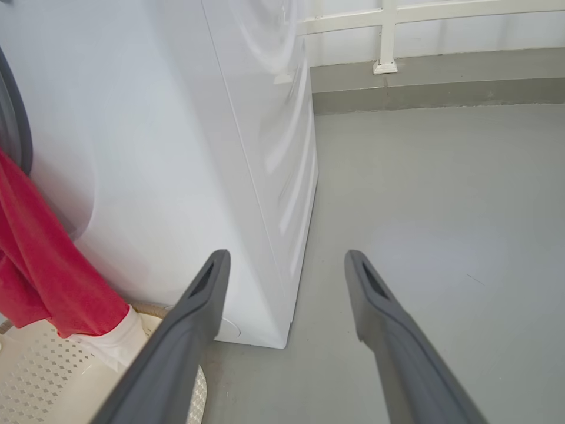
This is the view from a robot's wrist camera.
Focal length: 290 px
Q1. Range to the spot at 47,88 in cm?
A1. 17.4 cm

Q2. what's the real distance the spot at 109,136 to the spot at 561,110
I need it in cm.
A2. 98.3 cm

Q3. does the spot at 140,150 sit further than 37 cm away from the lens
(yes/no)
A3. no

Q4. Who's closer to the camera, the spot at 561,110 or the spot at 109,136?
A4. the spot at 109,136

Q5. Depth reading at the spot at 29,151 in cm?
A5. 22.3 cm

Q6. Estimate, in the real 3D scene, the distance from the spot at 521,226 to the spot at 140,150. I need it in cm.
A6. 58.3 cm

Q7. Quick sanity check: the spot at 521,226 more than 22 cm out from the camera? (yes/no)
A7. yes

